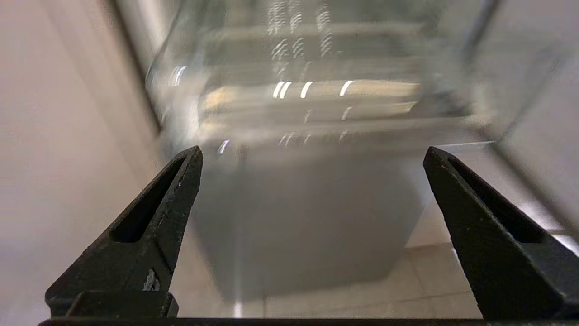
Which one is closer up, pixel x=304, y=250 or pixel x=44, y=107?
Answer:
pixel x=44, y=107
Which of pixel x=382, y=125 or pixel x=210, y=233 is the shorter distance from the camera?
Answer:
pixel x=382, y=125
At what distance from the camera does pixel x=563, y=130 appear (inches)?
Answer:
13.1 inches
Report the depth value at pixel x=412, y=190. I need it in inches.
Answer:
26.1 inches
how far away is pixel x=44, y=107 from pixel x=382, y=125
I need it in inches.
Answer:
22.3 inches
